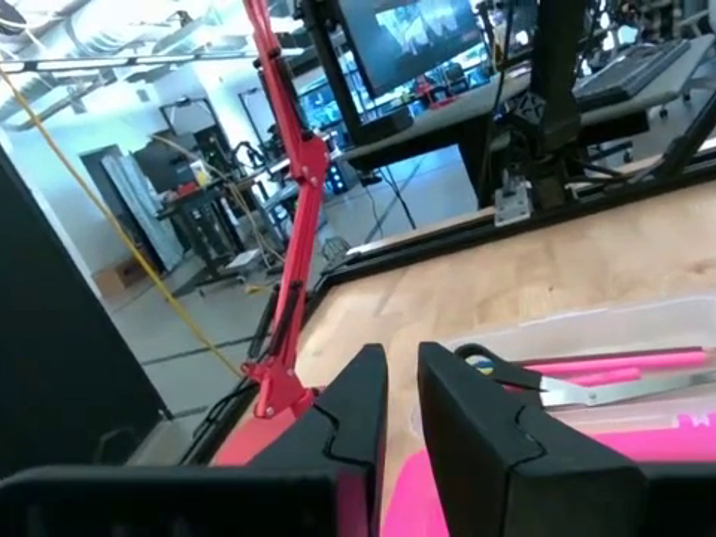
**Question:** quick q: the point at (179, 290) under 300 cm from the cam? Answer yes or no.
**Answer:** no

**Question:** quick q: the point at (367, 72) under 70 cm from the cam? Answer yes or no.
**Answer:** no

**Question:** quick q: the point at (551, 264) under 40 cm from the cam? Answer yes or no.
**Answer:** no

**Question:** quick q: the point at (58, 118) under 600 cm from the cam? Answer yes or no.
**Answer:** yes

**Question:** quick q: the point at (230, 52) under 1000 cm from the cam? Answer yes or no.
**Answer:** yes

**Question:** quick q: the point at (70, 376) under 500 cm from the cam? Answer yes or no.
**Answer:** yes

